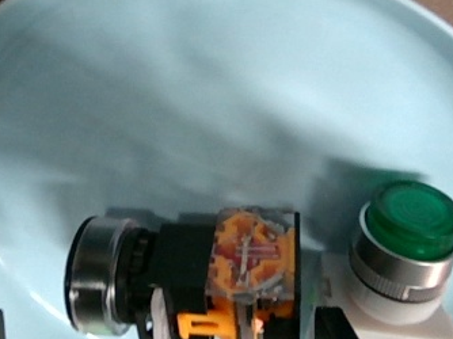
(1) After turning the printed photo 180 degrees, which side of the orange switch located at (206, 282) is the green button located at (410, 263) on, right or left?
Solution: Left
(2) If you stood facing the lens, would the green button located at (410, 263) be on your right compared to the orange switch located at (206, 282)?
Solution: No
